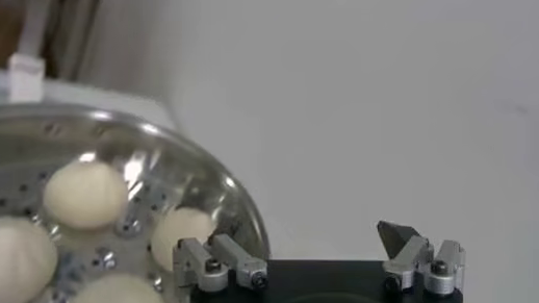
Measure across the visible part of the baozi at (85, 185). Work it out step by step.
True span: about 6.7 cm
Opposite edges: (85, 162), (85, 229)
Apparent span = 229 - 162 = 67 px
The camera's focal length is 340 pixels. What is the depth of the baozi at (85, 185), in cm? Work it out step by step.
Distance from the camera = focal length * true span / apparent span = 340 * 6.7 / 67 = 34.0 cm
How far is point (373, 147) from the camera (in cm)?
45.8
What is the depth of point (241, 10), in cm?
73.4
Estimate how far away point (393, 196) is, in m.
0.43
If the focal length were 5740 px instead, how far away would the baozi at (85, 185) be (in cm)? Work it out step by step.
Distance from the camera = focal length * true span / apparent span = 5740 * 6.7 / 67 = 574.0 cm
